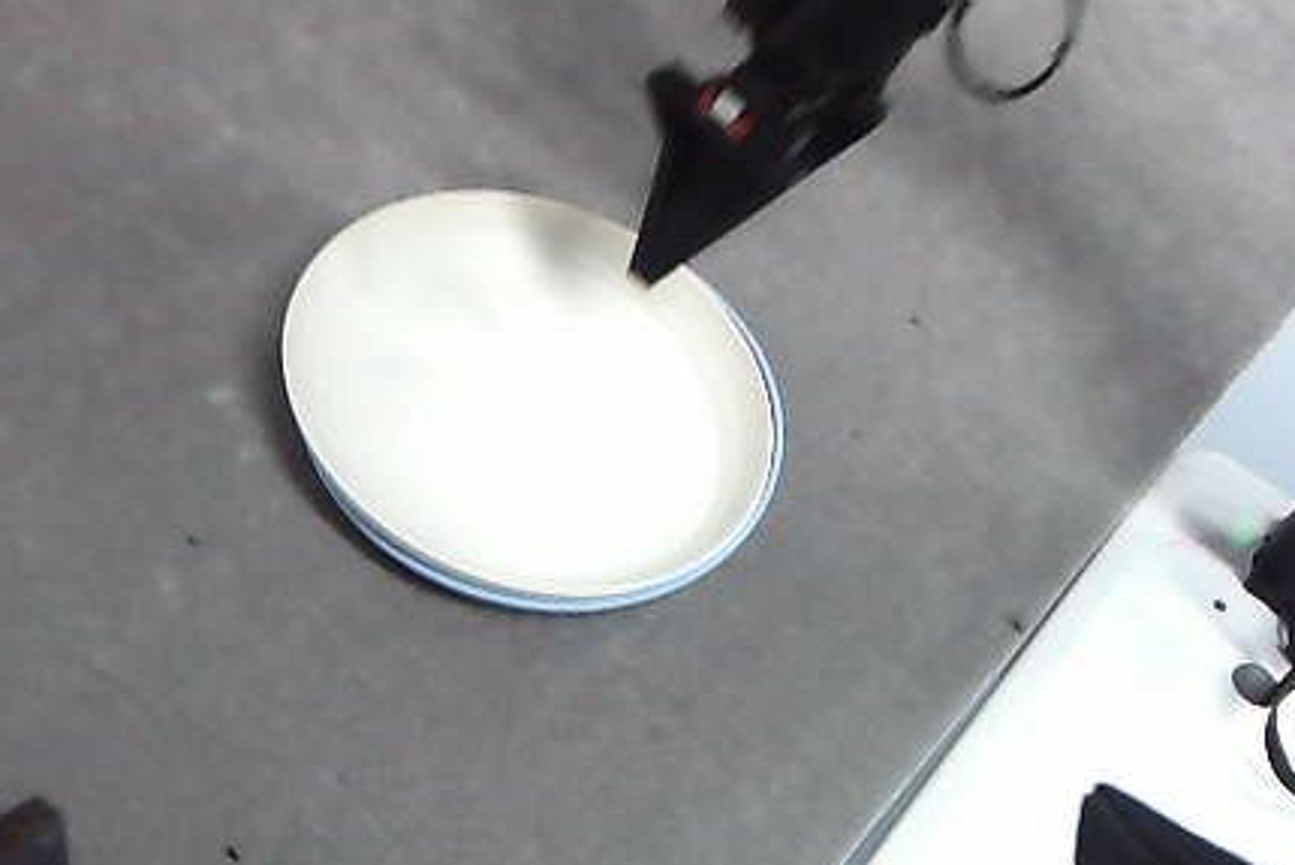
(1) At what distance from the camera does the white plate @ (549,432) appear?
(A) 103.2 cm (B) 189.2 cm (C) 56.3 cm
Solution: (C) 56.3 cm
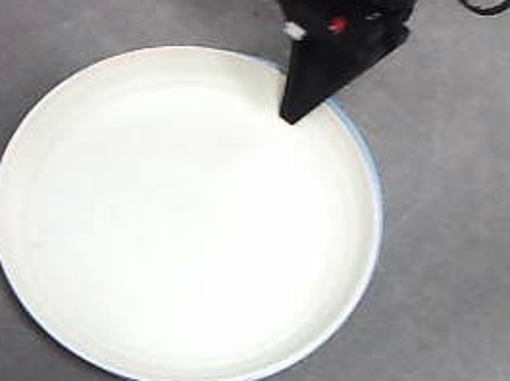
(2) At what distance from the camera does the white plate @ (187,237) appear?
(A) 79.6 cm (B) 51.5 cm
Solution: (B) 51.5 cm
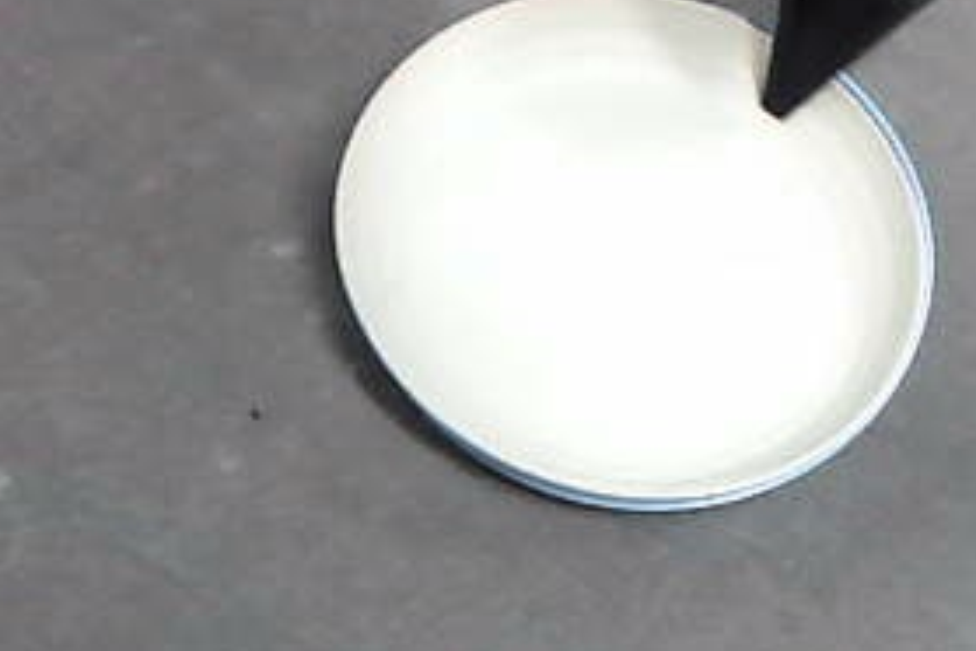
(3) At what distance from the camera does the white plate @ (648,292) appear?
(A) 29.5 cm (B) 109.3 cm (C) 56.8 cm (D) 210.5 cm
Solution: (C) 56.8 cm
